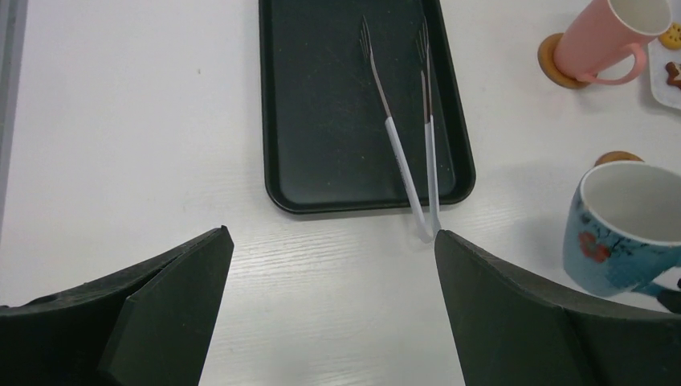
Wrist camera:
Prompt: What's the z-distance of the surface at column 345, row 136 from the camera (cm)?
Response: About 41.9 cm.

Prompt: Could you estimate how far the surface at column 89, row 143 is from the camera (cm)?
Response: About 37.9 cm.

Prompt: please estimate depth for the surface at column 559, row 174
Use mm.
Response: About 443 mm.

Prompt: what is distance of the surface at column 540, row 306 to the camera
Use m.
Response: About 0.071 m.

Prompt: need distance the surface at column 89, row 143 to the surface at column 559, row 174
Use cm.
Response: About 56.0 cm.

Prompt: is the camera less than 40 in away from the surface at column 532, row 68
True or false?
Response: True.

